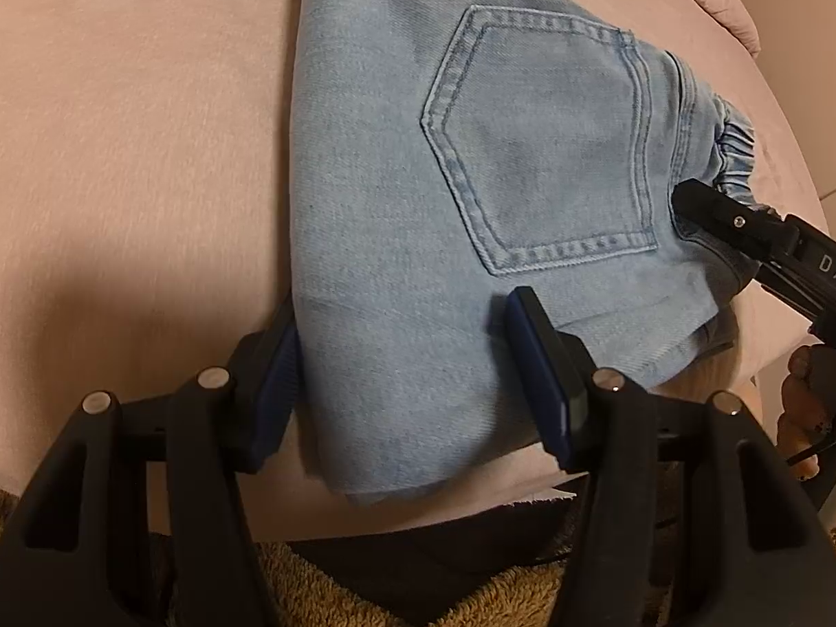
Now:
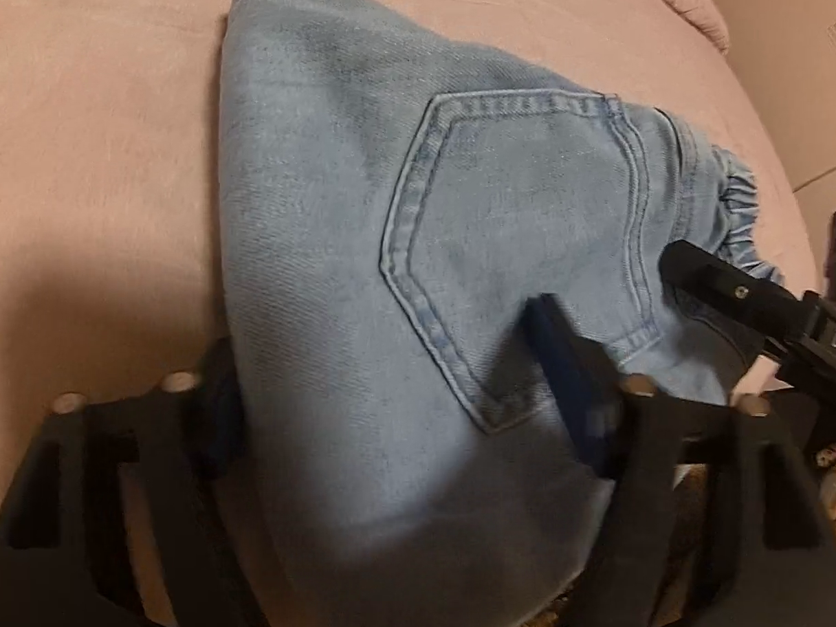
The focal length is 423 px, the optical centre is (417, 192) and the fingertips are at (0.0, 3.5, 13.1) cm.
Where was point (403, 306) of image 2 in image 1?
[436, 152]
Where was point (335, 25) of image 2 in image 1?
out of view
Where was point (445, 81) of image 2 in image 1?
out of view
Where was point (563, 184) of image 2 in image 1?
[576, 91]
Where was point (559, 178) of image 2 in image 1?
[574, 85]
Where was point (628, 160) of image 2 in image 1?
[633, 82]
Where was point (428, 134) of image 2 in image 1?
[465, 33]
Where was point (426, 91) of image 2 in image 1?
[464, 2]
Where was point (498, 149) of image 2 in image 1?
[523, 55]
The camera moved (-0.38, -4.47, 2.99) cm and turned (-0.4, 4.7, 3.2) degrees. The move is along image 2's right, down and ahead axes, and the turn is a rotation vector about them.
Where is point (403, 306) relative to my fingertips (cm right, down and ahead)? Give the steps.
Same point in image 1: (436, 152)
Lens distortion: small
Without the rotation = (436, 152) rotated by (0.4, -4.7, -3.2) degrees = (399, 149)
Parallax in y = 149 - 306 = -157 px
Pixels from centre = 149 - 192 = -43 px
Depth = (focal length × move down - pixels from centre × move ahead) / parallax = (423 × (-4.47) - (-43) × 2.99) / (-157) = (-1890.81 - (-128.57)) / (-157) = -1762.24 / (-157) = 11.2 cm
Right of the camera = (x - centre x) × depth / focal length = (403 - 417) × 11.2 / 423 = -0.4 cm
Down from the camera = (y - centre y) × depth / focal length = (306 - 192) × 11.2 / 423 = 3.0 cm
From the fingertips = (right, down, depth) - fingertips = (-0.4, 3.0, 11.2) - (0.0, 3.5, 13.1) = (-0.4, -0.5, -1.9) cm
If I closed now, would that point be between the fingertips? yes
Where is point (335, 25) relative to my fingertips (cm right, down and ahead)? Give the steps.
Same point in image 1: out of view, so can't triangulate
Estimated depth ≈ 11.4 cm
Right of the camera ≈ -2.4 cm
Down from the camera ≈ -4.8 cm
From the fingertips = (right, down, depth) - fingertips = (-2.4, -4.8, 11.4) - (0.0, 3.5, 13.1) = (-2.4, -8.3, -1.7) cm
If I closed now, would that point be between the fingertips? no
